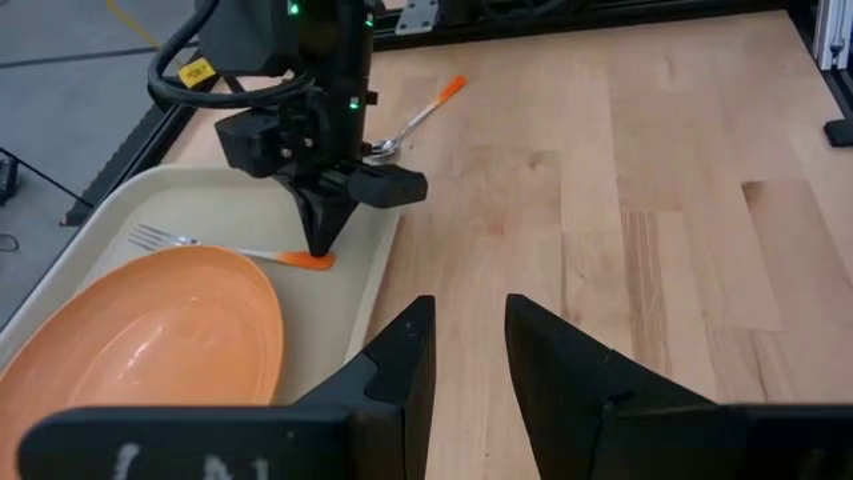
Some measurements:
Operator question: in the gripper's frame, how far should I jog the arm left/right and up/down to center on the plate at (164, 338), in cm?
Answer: left: 24.6 / down: 15.1
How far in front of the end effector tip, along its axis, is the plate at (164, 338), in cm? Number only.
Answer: 23.0
